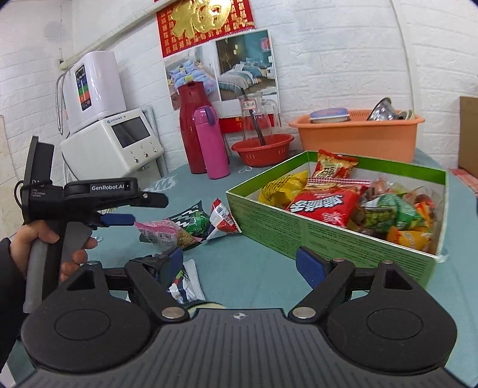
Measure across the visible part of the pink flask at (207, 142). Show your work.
True span ≈ 6.0 cm
Edge pixels: (200, 145), (222, 139)
Span in the image = √((222 - 200)² + (145 - 139)²) = 23 px
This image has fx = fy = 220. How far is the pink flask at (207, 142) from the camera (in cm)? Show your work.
Depth = focal length × true span / span in the image = 220 × 6.0 / 23 = 57.4 cm
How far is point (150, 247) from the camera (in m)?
0.348
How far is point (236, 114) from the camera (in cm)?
68.8
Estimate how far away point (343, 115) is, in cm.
45.7
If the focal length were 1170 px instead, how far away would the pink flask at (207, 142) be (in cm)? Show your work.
Depth = focal length × true span / span in the image = 1170 × 6.0 / 23 = 305.2 cm
